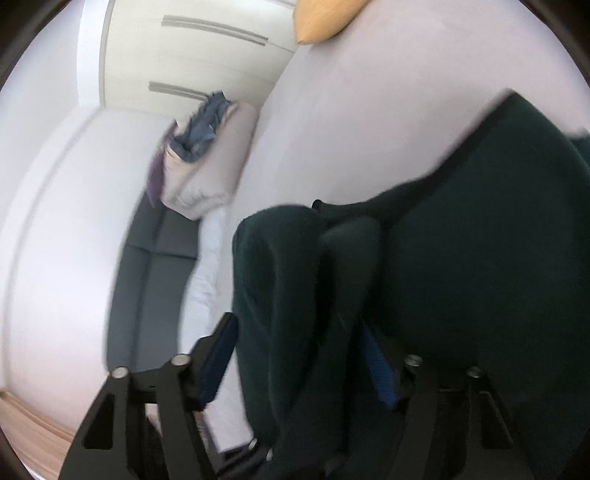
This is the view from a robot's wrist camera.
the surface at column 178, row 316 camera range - 123.2cm
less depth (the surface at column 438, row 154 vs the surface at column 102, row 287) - the surface at column 438, row 154
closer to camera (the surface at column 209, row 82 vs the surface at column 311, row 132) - the surface at column 311, row 132
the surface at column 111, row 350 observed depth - 97.9cm
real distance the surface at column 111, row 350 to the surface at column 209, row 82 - 231.6cm
